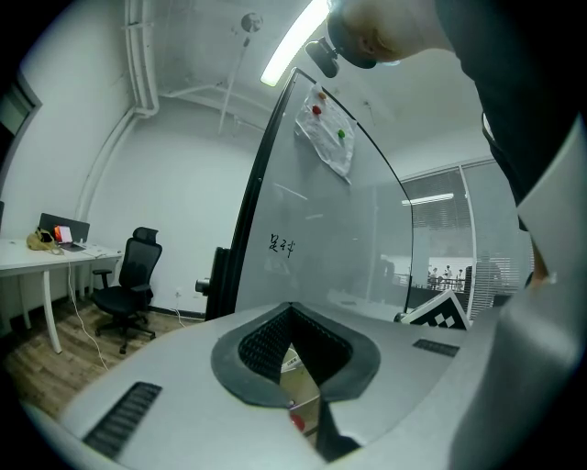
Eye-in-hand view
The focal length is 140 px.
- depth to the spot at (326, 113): 318 mm
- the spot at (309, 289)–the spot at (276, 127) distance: 320 mm
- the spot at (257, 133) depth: 2224 mm
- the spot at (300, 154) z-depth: 254 mm
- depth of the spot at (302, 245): 248 mm
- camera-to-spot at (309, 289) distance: 255 mm
